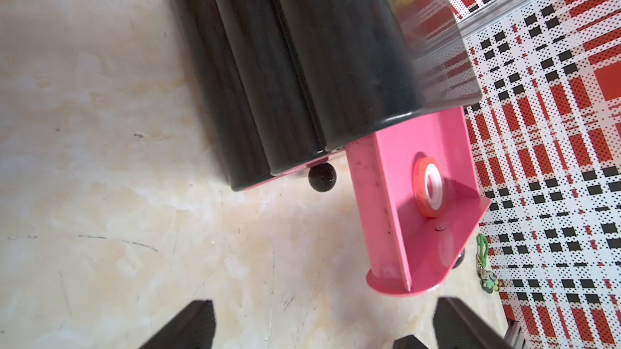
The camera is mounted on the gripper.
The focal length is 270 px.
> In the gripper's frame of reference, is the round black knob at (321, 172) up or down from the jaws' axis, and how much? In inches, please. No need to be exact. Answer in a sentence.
You'd move 2 in down.
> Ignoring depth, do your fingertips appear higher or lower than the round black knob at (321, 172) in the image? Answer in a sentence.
In the image, the fingertips appear lower than the round black knob at (321, 172).
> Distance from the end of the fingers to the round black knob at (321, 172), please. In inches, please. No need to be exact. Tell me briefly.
8 in, roughly.
